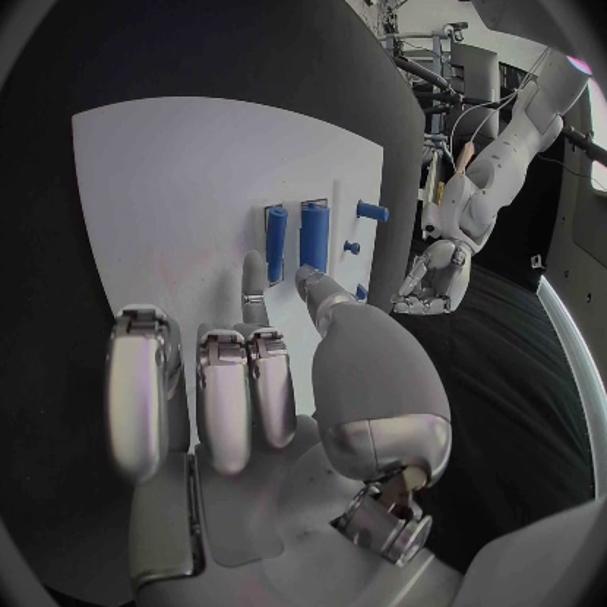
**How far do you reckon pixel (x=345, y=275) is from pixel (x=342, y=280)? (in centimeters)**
Around 1.0 cm

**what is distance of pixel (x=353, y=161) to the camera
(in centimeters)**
Around 22.9 cm

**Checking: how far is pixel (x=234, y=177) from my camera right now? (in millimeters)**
Around 124 mm

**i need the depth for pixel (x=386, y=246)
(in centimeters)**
Around 43.6 cm

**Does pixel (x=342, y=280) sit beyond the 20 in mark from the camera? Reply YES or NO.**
NO

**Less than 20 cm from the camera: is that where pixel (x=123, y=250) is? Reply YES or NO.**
YES

